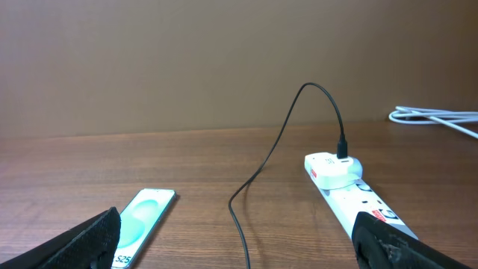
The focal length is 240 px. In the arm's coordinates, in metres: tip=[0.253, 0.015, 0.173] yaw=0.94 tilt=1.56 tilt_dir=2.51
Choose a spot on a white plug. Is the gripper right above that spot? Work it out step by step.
White plug: at (334, 172)
Where the gripper would land: below the picture
Offset right in the picture: about 0.125 m
Offset up in the picture: about 0.215 m
Picture right, in the arm's axes = (cos(yaw), sin(yaw)) = (cos(0.94), sin(0.94)) = (0.590, 0.808)
Picture up, in the arm's axes = (-sin(yaw), cos(yaw)) = (-0.808, 0.590)
Move = offset right * picture right + offset up * picture up = 0.125 * (0.590, 0.808) + 0.215 * (-0.808, 0.590) = (-0.100, 0.228) m
New position = tip + move = (0.253, 0.015) + (-0.100, 0.228) = (0.153, 0.243) m
Length of the move = sqrt((-0.100)^2 + 0.228^2) = 0.249 m
Lined up (within 0.02 m)? 0.249 >= 0.02, so no
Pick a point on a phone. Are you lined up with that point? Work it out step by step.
Phone: at (142, 214)
Where the gripper would land: below the picture
Offset right in the picture: about -0.162 m
Offset up in the picture: about 0.208 m
Picture right, in the arm's axes = (cos(yaw), sin(yaw)) = (cos(0.94), sin(0.94)) = (0.590, 0.808)
Picture up, in the arm's axes = (-sin(yaw), cos(yaw)) = (-0.808, 0.590)
Move = offset right * picture right + offset up * picture up = -0.162 * (0.590, 0.808) + 0.208 * (-0.808, 0.590) = (-0.264, -0.008) m
New position = tip + move = (0.253, 0.015) + (-0.264, -0.008) = (-0.011, 0.007) m
Length of the move = sqrt((-0.264)^2 + (-0.008)^2) = 0.264 m
Lined up (within 0.02 m)? 0.264 >= 0.02, so no
